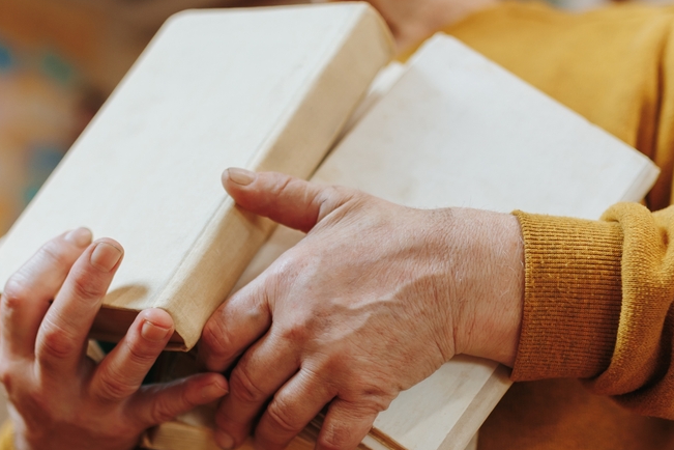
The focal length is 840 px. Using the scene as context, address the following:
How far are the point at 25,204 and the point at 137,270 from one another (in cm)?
237

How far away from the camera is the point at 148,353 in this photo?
541 mm

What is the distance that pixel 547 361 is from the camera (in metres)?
0.55

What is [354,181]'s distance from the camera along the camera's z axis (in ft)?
2.12

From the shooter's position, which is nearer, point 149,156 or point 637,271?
point 637,271

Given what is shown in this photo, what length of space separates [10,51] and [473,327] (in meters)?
2.62

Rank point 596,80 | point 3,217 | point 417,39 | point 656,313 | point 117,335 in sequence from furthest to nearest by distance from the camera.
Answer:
1. point 3,217
2. point 417,39
3. point 596,80
4. point 117,335
5. point 656,313

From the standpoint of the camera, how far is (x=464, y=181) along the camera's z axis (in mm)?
647

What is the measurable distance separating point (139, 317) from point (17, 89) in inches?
97.8

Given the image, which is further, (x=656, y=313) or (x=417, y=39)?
(x=417, y=39)

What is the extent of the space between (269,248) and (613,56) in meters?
0.42

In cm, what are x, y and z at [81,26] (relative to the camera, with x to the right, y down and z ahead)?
(-92, -71, 304)

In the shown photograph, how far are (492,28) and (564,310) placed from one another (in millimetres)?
484

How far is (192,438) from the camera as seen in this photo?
24.3 inches

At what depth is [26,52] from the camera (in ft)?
9.31

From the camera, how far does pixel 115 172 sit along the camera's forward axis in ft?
2.20

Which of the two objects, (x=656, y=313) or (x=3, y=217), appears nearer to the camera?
(x=656, y=313)

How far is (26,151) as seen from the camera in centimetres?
278

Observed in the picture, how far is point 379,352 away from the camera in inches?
20.6

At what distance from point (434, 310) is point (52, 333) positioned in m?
0.26

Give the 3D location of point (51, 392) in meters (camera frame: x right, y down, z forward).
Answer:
(-0.21, 0.13, 0.62)

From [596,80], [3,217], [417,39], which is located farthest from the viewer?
[3,217]

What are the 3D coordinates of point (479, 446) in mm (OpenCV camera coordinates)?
(113, 176, 662)
